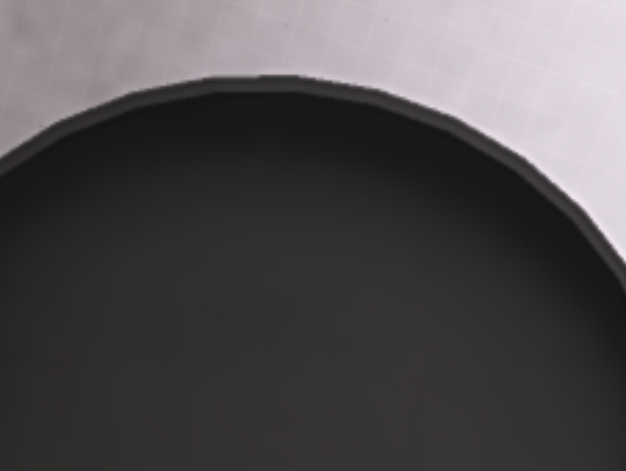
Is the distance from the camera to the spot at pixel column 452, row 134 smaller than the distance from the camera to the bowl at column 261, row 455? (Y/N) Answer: Y.
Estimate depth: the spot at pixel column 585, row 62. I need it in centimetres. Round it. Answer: Around 23 cm.
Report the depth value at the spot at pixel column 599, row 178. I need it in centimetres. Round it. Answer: Around 24 cm.
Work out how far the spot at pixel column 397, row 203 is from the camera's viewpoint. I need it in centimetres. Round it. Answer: Around 22 cm.
